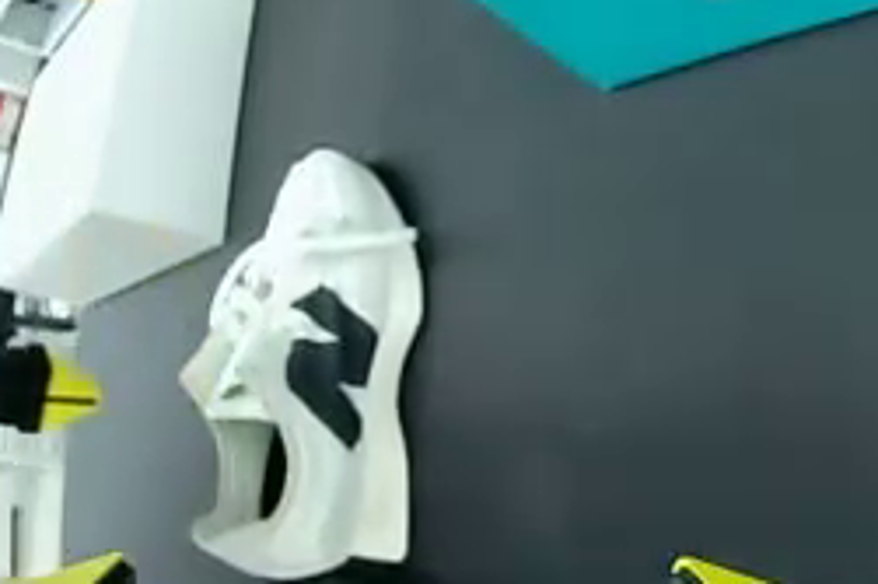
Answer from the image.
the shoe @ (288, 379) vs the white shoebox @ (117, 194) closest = The shoe
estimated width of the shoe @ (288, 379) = 130 millimeters
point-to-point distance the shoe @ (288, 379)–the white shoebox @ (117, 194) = 293 millimeters
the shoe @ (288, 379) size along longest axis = 280 millimeters
